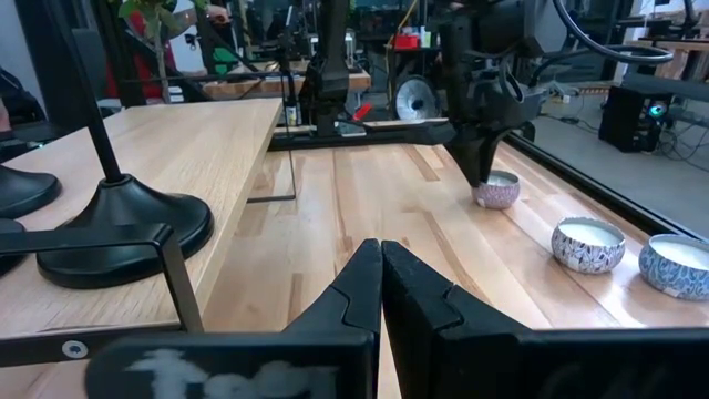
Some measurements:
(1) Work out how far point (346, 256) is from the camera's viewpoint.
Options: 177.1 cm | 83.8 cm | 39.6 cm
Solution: 39.6 cm
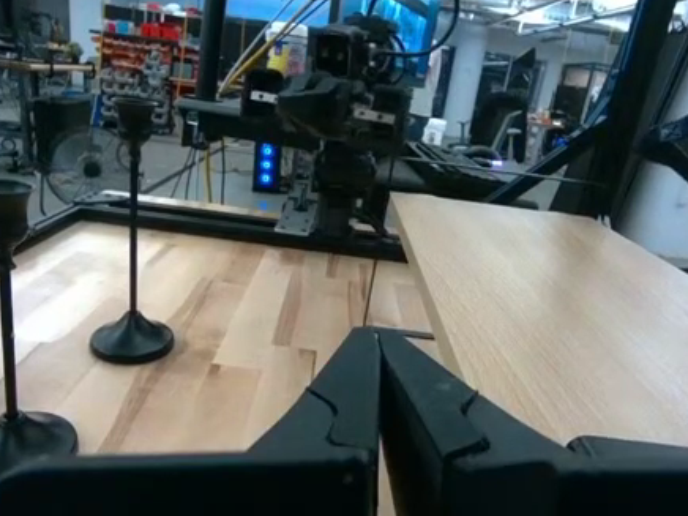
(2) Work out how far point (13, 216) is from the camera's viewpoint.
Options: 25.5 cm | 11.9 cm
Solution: 25.5 cm
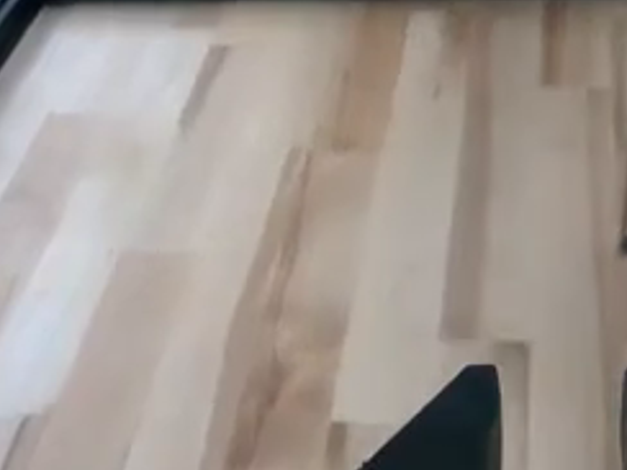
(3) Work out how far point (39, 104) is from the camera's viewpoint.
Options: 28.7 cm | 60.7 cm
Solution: 60.7 cm
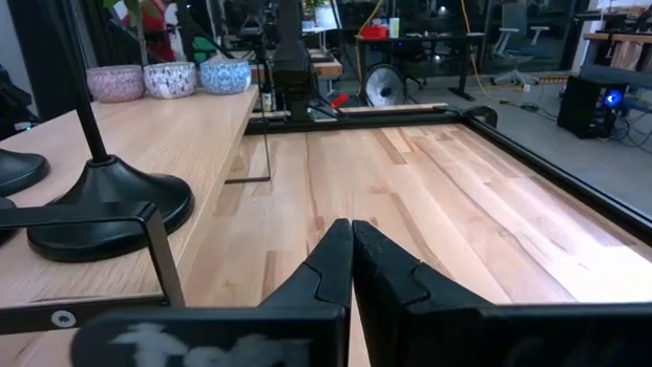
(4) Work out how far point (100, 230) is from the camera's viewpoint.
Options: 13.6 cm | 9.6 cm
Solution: 13.6 cm
